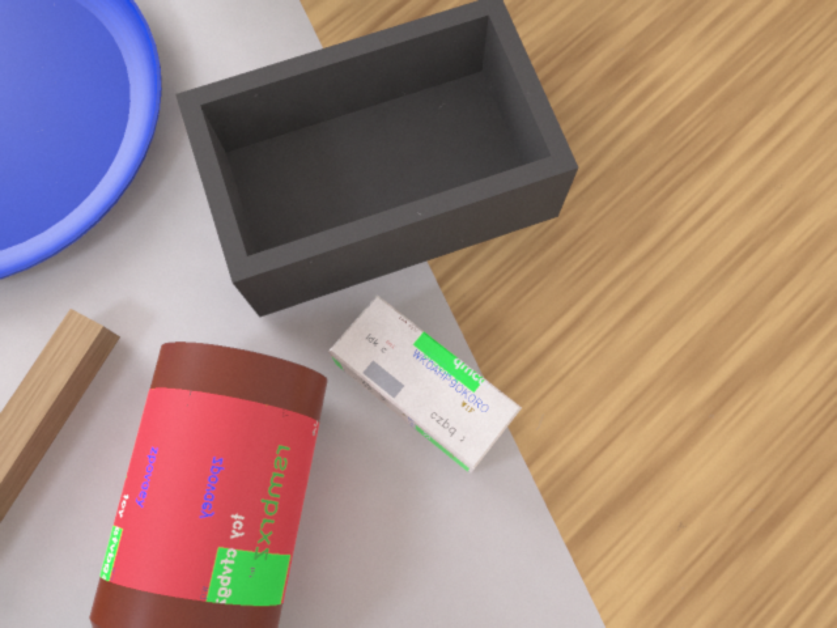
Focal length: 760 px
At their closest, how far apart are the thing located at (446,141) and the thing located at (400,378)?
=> 0.5in
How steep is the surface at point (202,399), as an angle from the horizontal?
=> 6 deg
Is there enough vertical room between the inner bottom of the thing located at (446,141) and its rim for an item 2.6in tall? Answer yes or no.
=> no
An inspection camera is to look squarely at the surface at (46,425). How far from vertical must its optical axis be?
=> 89 deg
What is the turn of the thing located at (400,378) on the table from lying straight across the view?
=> 39 deg
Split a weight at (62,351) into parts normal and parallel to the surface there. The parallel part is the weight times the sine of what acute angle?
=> 0 deg
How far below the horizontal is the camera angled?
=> 74 deg
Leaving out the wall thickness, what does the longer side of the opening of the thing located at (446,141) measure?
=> 4.3in
